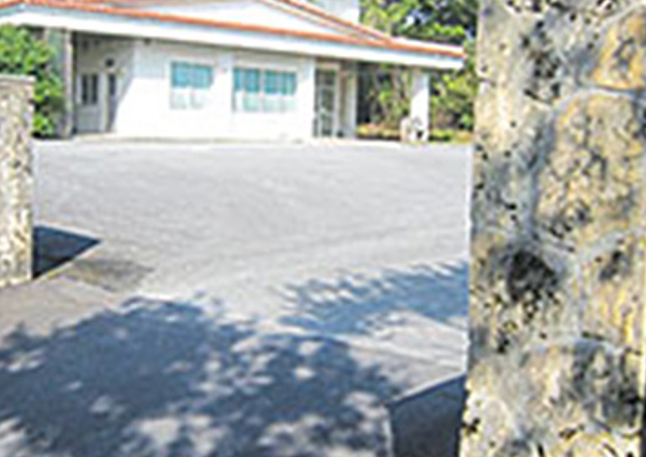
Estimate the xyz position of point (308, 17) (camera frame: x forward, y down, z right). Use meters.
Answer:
(25.45, -6.74, -0.46)

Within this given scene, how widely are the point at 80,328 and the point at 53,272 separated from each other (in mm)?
1962

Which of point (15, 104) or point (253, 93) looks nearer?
point (15, 104)

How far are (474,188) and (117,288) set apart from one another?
5.40 metres

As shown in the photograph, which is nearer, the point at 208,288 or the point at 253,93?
the point at 208,288

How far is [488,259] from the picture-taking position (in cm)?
251

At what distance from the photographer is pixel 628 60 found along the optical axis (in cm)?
222

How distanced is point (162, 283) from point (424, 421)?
3.78 meters

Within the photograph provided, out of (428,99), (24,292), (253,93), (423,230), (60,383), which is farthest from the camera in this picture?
(428,99)

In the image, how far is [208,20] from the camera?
73.4 feet

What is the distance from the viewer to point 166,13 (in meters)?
22.2

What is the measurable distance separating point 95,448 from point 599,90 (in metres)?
2.99

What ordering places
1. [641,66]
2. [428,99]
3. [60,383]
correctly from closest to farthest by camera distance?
[641,66] < [60,383] < [428,99]

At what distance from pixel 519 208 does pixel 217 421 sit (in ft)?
8.27

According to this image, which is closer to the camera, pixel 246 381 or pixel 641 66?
pixel 641 66

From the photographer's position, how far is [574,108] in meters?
2.32

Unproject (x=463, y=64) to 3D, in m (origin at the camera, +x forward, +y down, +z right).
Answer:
(29.99, -6.12, 5.23)

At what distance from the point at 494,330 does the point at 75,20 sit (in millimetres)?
19644

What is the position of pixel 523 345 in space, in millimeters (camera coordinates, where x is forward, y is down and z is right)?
(2456, 344, 596)

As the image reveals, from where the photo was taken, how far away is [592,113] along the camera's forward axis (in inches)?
90.3

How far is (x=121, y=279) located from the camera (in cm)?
767

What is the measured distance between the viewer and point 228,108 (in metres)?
24.1

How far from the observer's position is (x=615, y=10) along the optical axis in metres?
2.23
